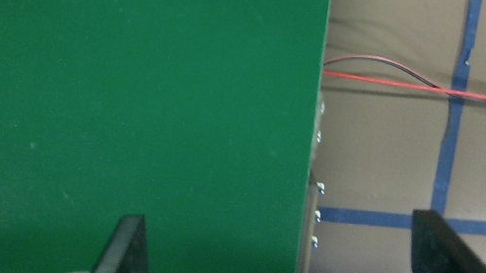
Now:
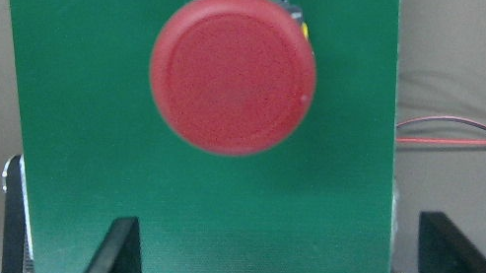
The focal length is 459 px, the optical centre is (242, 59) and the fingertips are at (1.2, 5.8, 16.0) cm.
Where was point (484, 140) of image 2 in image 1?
[408, 83]
